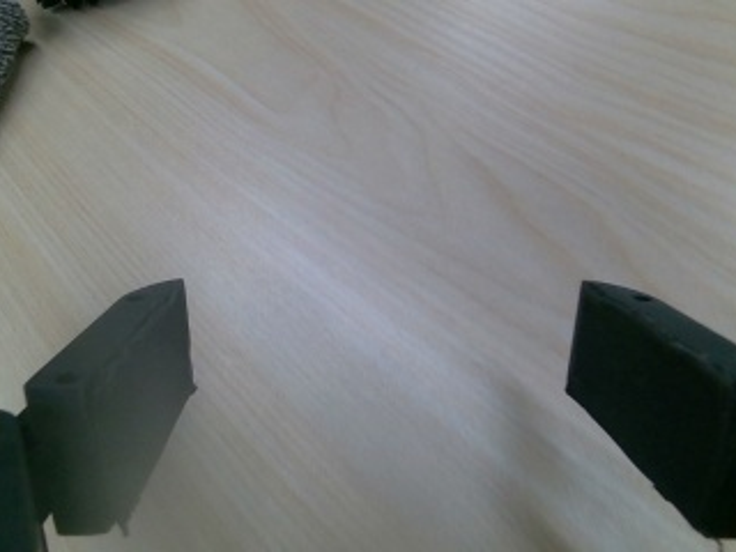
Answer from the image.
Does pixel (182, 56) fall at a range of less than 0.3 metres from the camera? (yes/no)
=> yes
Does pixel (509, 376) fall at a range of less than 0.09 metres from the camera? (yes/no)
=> no
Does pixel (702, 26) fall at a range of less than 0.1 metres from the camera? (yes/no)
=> no
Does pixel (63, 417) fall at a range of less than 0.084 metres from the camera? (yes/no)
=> yes
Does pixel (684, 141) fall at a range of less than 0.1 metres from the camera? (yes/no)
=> no
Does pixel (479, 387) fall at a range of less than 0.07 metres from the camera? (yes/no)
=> no
